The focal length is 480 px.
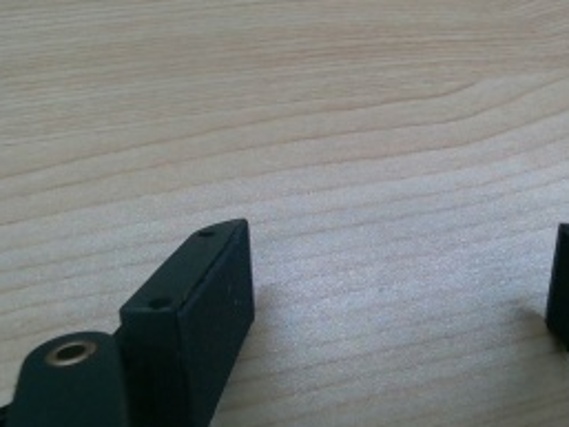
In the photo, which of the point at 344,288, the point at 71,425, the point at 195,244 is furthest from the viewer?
the point at 344,288

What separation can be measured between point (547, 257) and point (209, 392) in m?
0.09

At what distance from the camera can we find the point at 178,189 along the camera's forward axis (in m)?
0.13

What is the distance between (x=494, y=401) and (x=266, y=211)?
71 millimetres

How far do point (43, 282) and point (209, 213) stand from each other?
0.136 feet

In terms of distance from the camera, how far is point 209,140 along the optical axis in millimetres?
140

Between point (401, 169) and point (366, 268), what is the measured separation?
3.1 cm

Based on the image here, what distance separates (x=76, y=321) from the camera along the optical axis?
0.12 metres

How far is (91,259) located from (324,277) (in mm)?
57

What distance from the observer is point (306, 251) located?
120 millimetres

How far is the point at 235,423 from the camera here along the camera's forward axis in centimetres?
10.1

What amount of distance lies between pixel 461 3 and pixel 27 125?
0.462 ft

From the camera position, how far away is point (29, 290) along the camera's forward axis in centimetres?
12.3

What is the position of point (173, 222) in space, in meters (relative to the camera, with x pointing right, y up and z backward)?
(-0.028, -0.002, -0.128)

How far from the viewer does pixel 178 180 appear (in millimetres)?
134

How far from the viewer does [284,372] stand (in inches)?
4.15

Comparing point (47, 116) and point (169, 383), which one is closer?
point (169, 383)

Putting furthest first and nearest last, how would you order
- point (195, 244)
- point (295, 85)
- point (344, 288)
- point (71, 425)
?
point (295, 85) → point (344, 288) → point (195, 244) → point (71, 425)

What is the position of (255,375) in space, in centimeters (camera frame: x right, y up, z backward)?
(-0.6, -3.5, -10.6)

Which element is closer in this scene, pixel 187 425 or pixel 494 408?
pixel 187 425

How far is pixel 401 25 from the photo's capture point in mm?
155

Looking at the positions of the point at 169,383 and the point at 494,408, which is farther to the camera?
the point at 494,408

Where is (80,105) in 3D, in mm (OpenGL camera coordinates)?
(-58, 31, -151)
